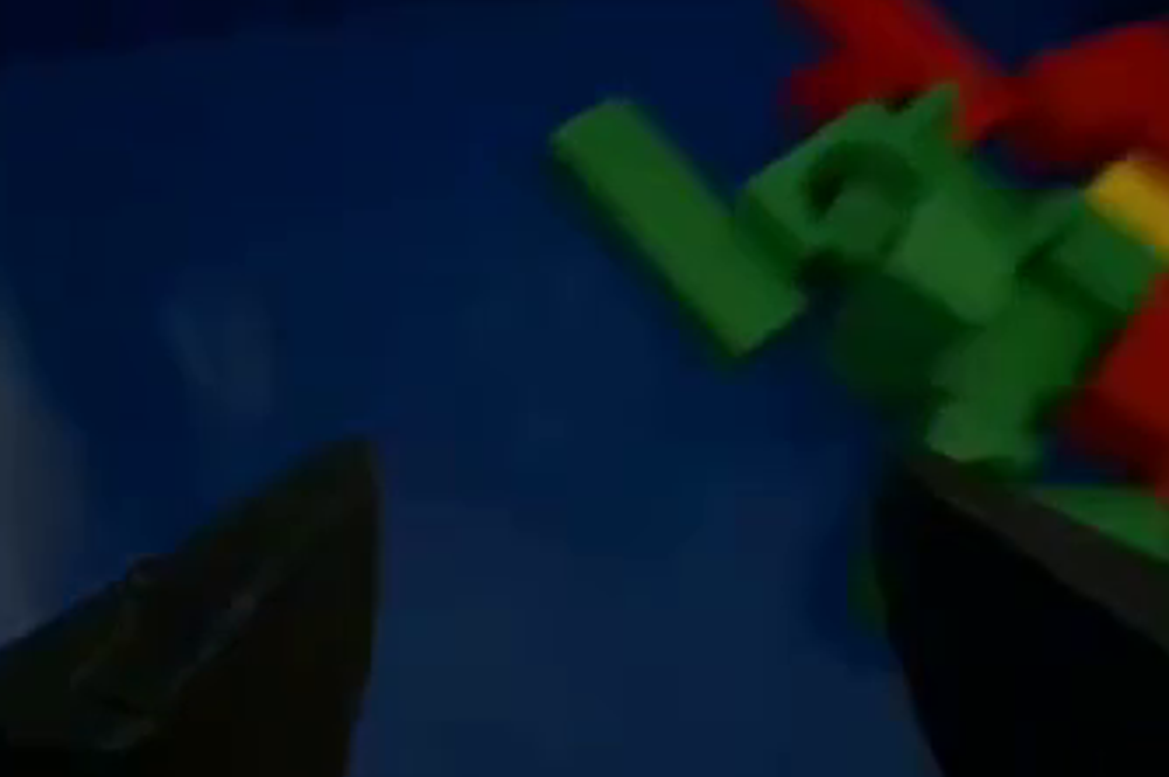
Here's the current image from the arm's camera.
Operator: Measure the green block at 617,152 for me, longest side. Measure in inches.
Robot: around 3 inches
